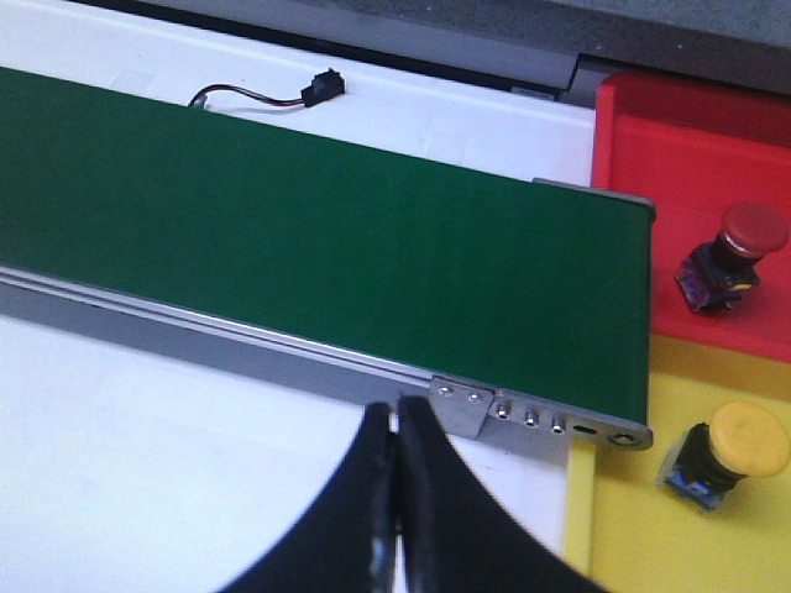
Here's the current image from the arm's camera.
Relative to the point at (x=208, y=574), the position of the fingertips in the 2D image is higher.
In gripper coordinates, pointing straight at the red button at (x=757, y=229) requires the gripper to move down.
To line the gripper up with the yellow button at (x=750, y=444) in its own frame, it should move 16.9 centimetres right and 10.6 centimetres down.
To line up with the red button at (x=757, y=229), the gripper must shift right.
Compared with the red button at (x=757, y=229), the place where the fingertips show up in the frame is lower.
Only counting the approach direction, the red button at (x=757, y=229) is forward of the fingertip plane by 25.8 centimetres.
